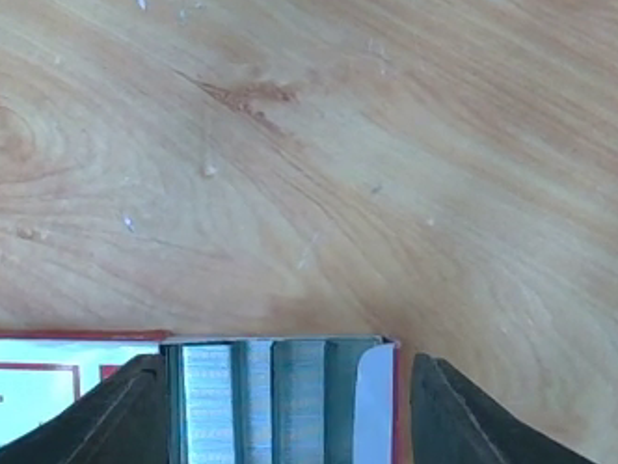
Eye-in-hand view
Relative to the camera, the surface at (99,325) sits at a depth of 20 centimetres.
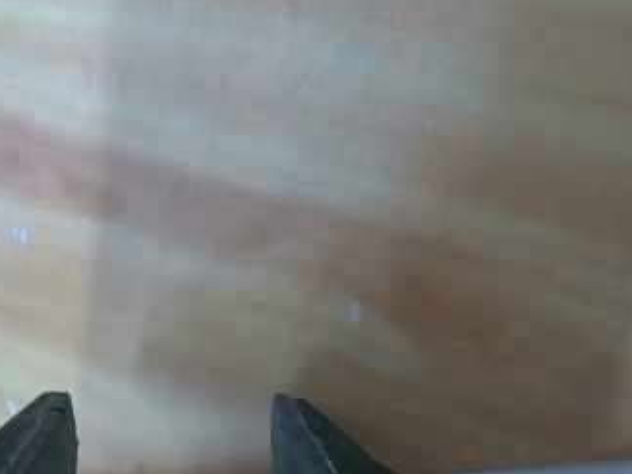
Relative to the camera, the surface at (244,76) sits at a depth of 14 centimetres.
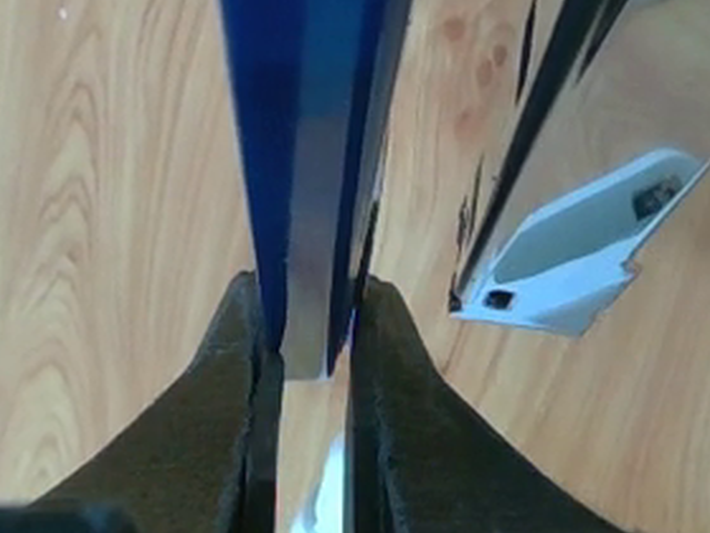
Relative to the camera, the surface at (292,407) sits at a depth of 10 centimetres.
